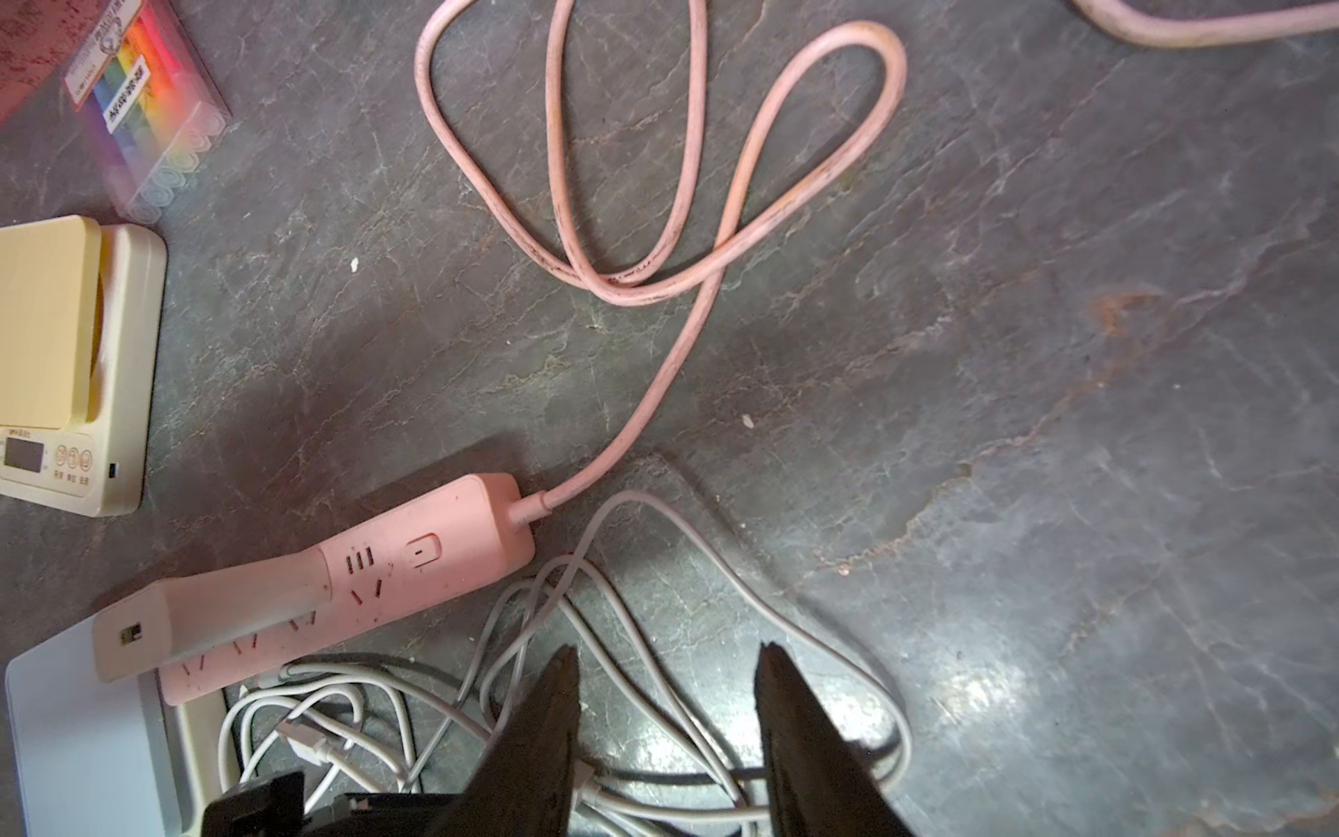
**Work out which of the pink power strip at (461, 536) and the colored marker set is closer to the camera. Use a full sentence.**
Of the pink power strip at (461, 536) and the colored marker set, the camera is closer to the pink power strip.

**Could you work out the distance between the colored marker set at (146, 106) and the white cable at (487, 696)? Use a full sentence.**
In the real scene, the colored marker set at (146, 106) and the white cable at (487, 696) are separated by 41.0 cm, point to point.

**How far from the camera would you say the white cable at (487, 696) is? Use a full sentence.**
The distance between the camera and the white cable at (487, 696) comes out to 22.4 cm.

